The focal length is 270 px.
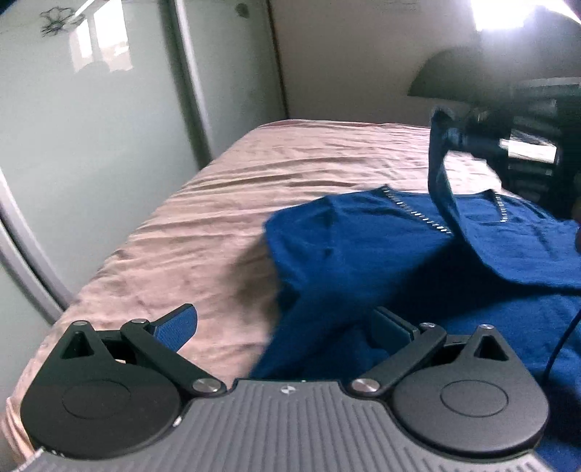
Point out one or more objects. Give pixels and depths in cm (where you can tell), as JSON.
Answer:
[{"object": "dark cable", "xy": [559, 345]}, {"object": "pale glass sliding wardrobe door", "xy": [90, 120]}, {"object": "pink bedsheet", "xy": [203, 203], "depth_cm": 41.1}, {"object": "dark blue knit garment", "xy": [363, 247], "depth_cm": 29.7}, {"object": "cream wall", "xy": [344, 62], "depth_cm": 123.8}]

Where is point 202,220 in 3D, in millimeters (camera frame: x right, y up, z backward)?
(-121, 30, -367)

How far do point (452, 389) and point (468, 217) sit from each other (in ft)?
1.136

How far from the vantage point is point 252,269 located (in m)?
0.285

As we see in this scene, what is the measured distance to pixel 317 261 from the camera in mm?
248

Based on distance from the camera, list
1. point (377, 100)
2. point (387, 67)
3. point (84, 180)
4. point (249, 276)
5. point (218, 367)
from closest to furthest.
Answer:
point (218, 367), point (249, 276), point (84, 180), point (387, 67), point (377, 100)

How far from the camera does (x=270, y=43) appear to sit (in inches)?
49.50

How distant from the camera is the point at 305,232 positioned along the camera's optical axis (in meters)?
0.323

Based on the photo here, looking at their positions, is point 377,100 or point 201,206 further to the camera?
point 377,100

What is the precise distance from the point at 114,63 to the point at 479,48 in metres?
1.644

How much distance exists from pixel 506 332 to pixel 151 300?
14.28 inches

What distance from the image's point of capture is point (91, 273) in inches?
21.96

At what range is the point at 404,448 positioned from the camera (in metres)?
0.039

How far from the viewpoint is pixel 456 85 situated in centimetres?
108.0

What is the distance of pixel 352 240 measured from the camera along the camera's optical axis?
0.307m

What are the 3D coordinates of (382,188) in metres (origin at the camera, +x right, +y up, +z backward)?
(0.139, 0.080, -0.380)

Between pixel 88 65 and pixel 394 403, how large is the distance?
81.3 centimetres

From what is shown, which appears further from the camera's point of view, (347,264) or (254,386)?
(347,264)
